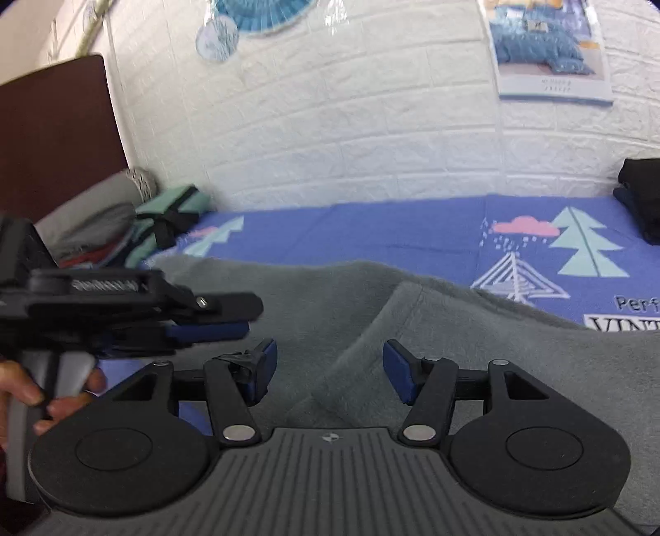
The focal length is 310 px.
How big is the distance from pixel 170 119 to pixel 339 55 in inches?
19.46

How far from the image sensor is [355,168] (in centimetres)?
52.2

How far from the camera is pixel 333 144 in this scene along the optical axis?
514 mm

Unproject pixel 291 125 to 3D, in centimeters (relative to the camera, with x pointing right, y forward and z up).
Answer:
(-8.2, 52.7, 27.7)

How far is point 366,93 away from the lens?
17.26 inches

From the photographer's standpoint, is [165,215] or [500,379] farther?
[165,215]

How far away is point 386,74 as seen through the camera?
16.02 inches

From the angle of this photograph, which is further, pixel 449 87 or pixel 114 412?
pixel 449 87

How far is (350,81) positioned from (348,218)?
0.236 m

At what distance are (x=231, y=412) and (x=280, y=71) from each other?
579mm

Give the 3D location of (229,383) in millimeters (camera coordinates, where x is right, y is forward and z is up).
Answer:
(-29, 77, -30)

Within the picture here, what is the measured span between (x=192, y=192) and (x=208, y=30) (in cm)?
40.3

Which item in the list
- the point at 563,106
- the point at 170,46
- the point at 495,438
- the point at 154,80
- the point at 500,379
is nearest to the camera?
the point at 495,438

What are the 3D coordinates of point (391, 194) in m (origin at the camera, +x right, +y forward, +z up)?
(0.096, 0.518, 0.138)

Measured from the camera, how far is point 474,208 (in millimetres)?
429

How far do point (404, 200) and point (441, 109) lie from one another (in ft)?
0.561

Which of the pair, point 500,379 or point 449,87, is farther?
point 449,87

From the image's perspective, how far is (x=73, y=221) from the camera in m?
0.569

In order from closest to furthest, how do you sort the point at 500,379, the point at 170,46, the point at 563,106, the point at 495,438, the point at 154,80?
the point at 495,438 → the point at 500,379 → the point at 563,106 → the point at 170,46 → the point at 154,80

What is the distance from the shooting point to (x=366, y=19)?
36.3 centimetres

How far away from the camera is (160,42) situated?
0.518 metres

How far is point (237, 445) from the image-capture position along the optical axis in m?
0.053

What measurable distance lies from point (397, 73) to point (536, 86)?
0.216 metres
